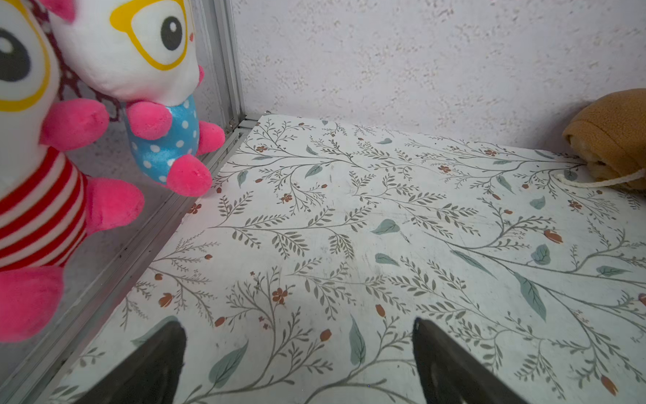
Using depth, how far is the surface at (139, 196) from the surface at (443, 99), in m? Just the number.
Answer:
0.407
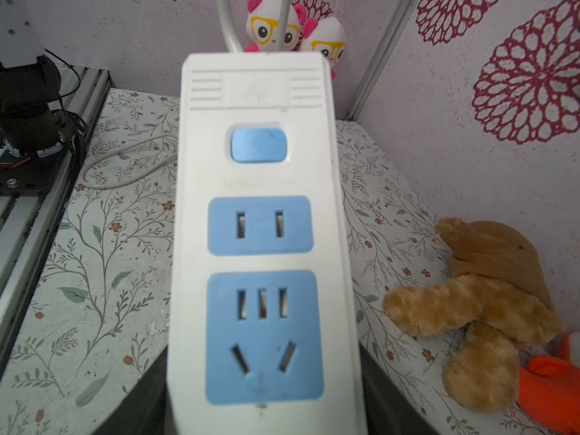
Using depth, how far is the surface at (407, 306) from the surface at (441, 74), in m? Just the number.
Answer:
0.550
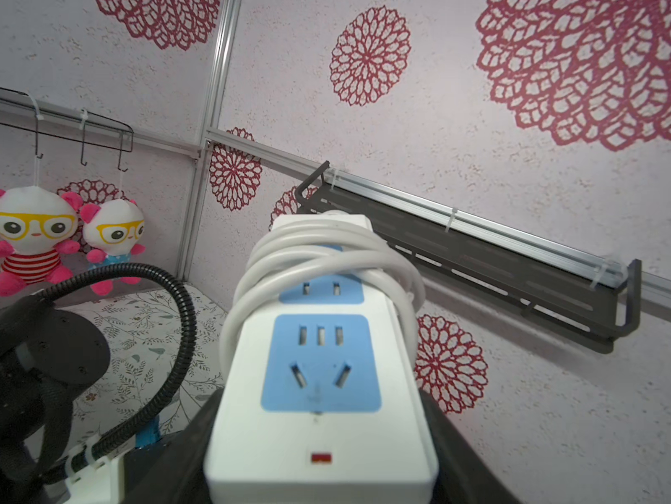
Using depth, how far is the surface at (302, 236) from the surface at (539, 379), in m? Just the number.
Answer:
0.522
